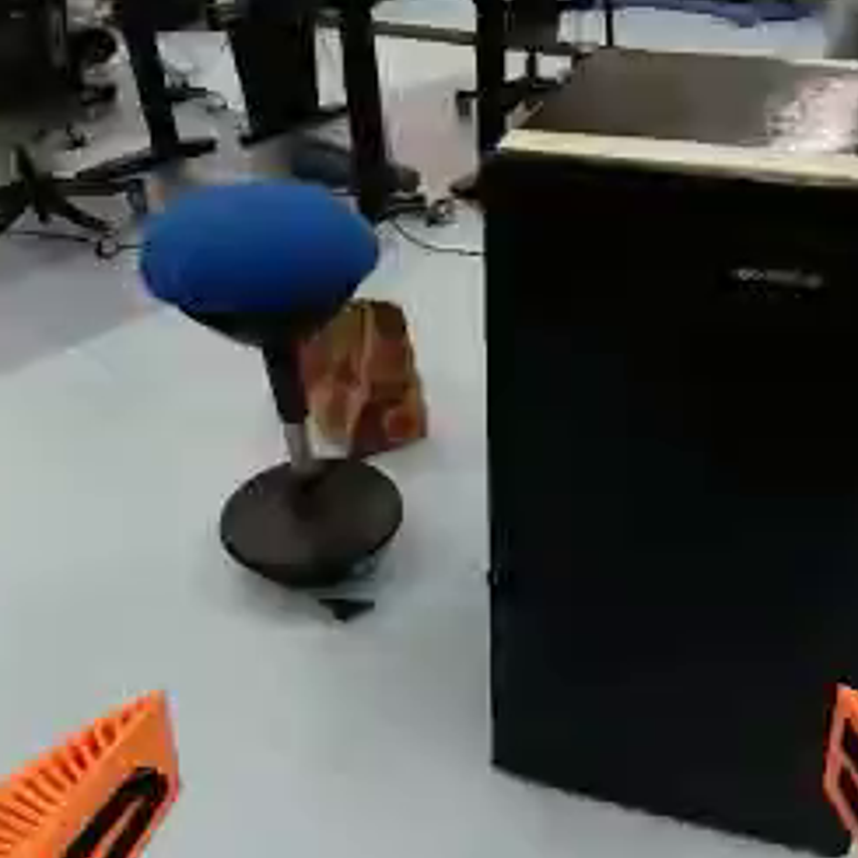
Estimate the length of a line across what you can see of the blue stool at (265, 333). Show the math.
Actual size ≈ 59.1 cm
Edges: (251, 182), (290, 586)
Apparent size = sqrt((290 - 251)^2 + (586 - 182)^2) = 406 px
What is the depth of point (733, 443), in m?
0.70
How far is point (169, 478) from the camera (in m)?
1.61
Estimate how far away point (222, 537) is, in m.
1.37
